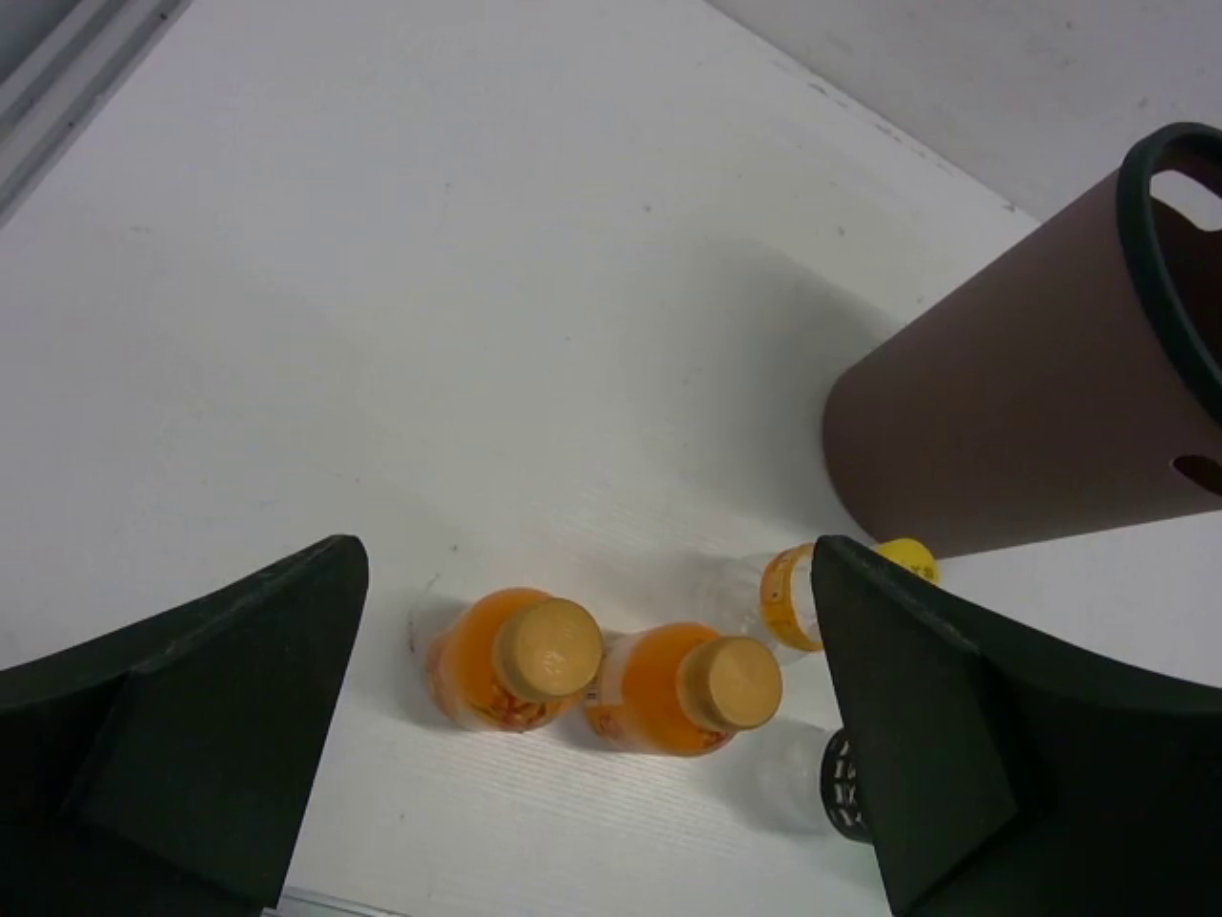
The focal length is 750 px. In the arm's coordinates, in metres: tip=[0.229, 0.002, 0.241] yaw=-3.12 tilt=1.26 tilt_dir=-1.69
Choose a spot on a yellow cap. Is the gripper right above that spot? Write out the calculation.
Yellow cap: pixel (548, 648)
Where the gripper would land: (407, 662)
Error right in the image: about 0.036 m
Error up in the image: about -0.004 m
Image right, in the arm's axes = (cos(yaw), sin(yaw)) = (cos(-3.12), sin(-3.12)) = (-1.000, -0.022)
Image up, in the arm's axes = (-sin(yaw), cos(yaw)) = (0.022, -1.000)
Move = error right * image right + error up * image up = 0.036 * (-1.000, -0.022) + (-0.004) * (0.022, -1.000) = (-0.036, 0.003) m
Target = tip + move = (0.229, 0.002) + (-0.036, 0.003) = (0.193, 0.005) m
Distance to move = sqrt((-0.036)^2 + 0.003^2) = 0.036 m
Lined up (within 0.02 m)? 0.036 >= 0.02, so no
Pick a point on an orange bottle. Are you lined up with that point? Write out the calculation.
Orange bottle: pixel (676, 688)
Where the gripper would land: (407, 662)
Error right in the image: about 0.101 m
Error up in the image: about -0.016 m
Image right, in the arm's axes = (cos(yaw), sin(yaw)) = (cos(-3.12), sin(-3.12)) = (-1.000, -0.022)
Image up, in the arm's axes = (-sin(yaw), cos(yaw)) = (0.022, -1.000)
Move = error right * image right + error up * image up = 0.101 * (-1.000, -0.022) + (-0.016) * (0.022, -1.000) = (-0.101, 0.014) m
Target = tip + move = (0.229, 0.002) + (-0.101, 0.014) = (0.128, 0.016) m
Distance to move = sqrt((-0.101)^2 + 0.014^2) = 0.102 m
Lined up (within 0.02 m)? 0.102 >= 0.02, so no
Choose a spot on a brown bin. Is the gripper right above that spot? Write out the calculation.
Brown bin: pixel (1045, 405)
Where the gripper would land: (407, 662)
Error right in the image: about 0.271 m
Error up in the image: about 0.114 m
Image right, in the arm's axes = (cos(yaw), sin(yaw)) = (cos(-3.12), sin(-3.12)) = (-1.000, -0.022)
Image up, in the arm's axes = (-sin(yaw), cos(yaw)) = (0.022, -1.000)
Move = error right * image right + error up * image up = 0.271 * (-1.000, -0.022) + 0.114 * (0.022, -1.000) = (-0.268, -0.120) m
Target = tip + move = (0.229, 0.002) + (-0.268, -0.120) = (-0.039, -0.118) m
Distance to move = sqrt((-0.268)^2 + (-0.120)^2) = 0.294 m
Lined up (within 0.02 m)? 0.294 >= 0.02, so no
